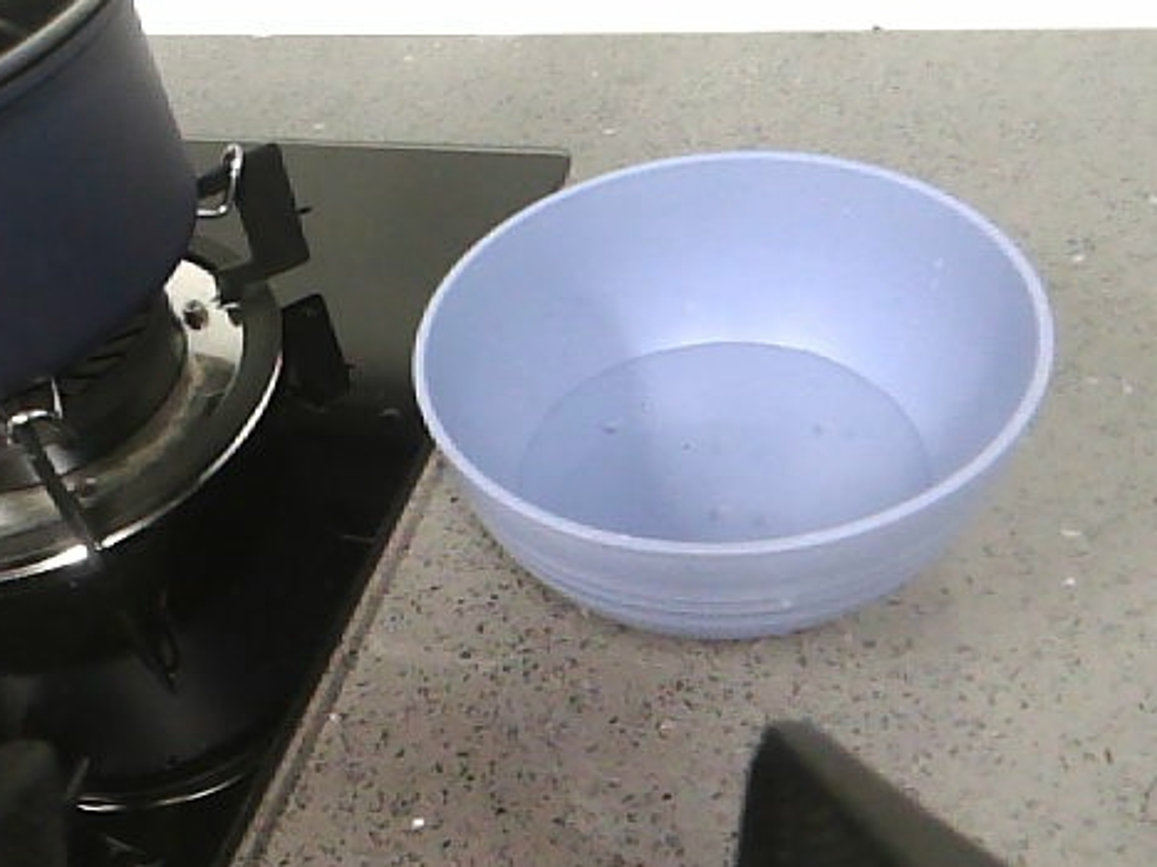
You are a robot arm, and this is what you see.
The width across the bowl works out to 0.14 metres.
In this image, the depth of the bowl is roughly 0.37 metres.
